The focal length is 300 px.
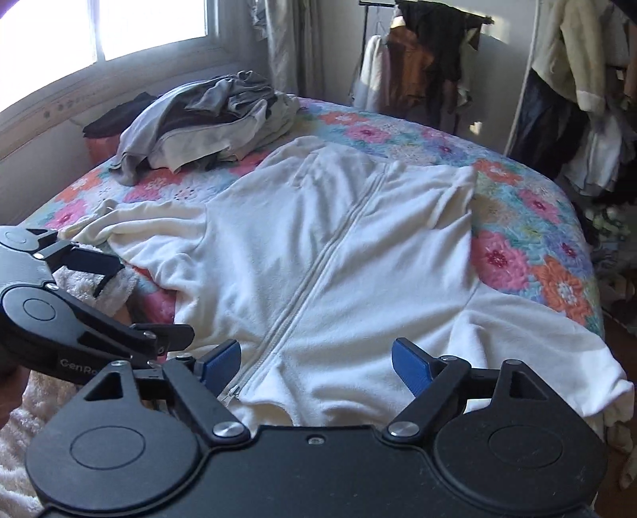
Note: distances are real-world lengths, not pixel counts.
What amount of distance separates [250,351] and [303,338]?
0.228 feet

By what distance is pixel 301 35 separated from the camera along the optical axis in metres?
1.31

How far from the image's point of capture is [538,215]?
61.6 cm

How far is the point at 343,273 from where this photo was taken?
45.6cm

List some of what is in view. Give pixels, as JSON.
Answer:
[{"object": "fluffy white textile", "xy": [81, 283]}, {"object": "rack", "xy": [487, 20]}]

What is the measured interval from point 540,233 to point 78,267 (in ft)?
2.69

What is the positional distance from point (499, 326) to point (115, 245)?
0.69m

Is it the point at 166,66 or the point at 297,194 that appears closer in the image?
the point at 297,194

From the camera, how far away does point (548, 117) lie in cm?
83.5

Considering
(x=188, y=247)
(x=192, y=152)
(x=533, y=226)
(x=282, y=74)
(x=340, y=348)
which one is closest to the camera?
(x=340, y=348)

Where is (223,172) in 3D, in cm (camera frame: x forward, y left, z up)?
(68.4, 23.4, 25.9)

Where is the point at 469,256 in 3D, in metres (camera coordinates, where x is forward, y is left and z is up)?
(0.466, -0.263, 0.034)

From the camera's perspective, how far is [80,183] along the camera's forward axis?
70.3cm

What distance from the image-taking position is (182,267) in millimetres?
401

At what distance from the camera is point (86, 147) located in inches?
35.57

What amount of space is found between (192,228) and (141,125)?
0.42 meters

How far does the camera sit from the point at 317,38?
138.4cm

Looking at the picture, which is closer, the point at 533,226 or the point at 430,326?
the point at 430,326
